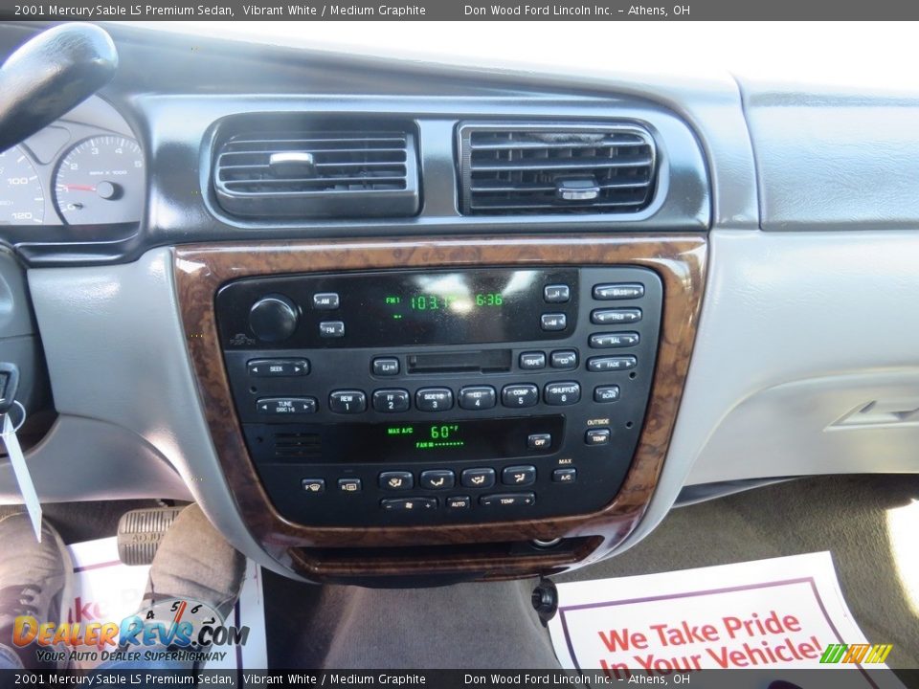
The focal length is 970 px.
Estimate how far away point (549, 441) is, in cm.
68.5
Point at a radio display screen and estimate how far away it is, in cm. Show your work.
Location: (413, 308)
Endpoints: (220, 311), (576, 302)
Size in the image = √((576 - 220)² + (311 - 302)²) = 356 px
Physical size ≈ 23.2 cm
Distance = focal length × physical size / size in the image = 970 × 23.2 / 356 = 63.2 cm
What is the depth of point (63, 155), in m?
0.65
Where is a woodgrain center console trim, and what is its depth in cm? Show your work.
Location: (442, 253)
Endpoints: (205, 410), (683, 383)
Size in the image = √((683 - 205)² + (410 - 383)²) = 479 px
Physical size ≈ 32.8 cm
Distance = focal length × physical size / size in the image = 970 × 32.8 / 479 = 66.4 cm
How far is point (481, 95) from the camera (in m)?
0.62
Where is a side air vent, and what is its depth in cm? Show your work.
Location: (319, 173)
Endpoints: (213, 173), (416, 173)
Size in the image = 416 - 213 = 203 px
Physical size ≈ 12.7 cm
Distance = focal length × physical size / size in the image = 970 × 12.7 / 203 = 60.7 cm
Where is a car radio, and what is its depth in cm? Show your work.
Location: (442, 388)
Endpoints: (235, 396), (649, 385)
Size in the image = √((649 - 235)² + (396 - 385)²) = 414 px
Physical size ≈ 27.8 cm
Distance = focal length × physical size / size in the image = 970 × 27.8 / 414 = 65.1 cm
